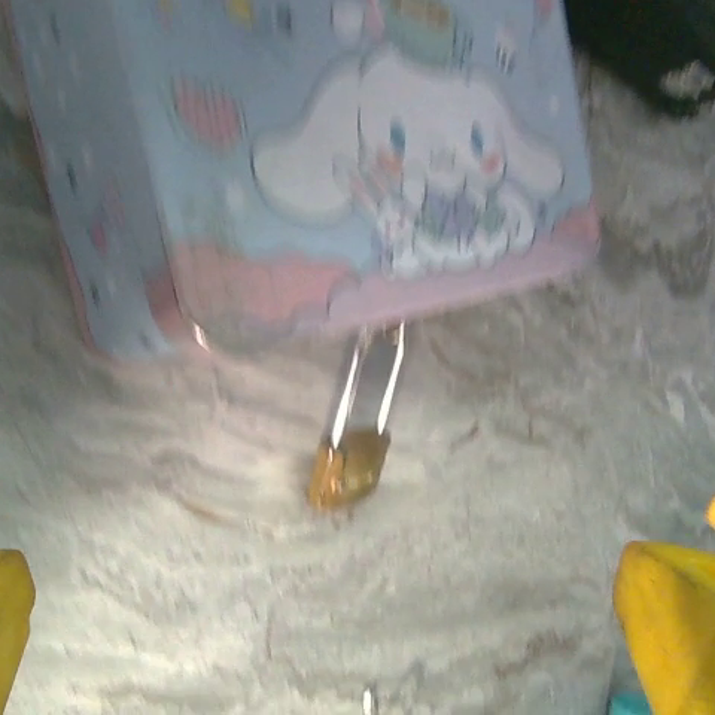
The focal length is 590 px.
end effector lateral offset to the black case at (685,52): right: 8.7 inches
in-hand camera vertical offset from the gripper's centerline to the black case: up: 3.3 inches
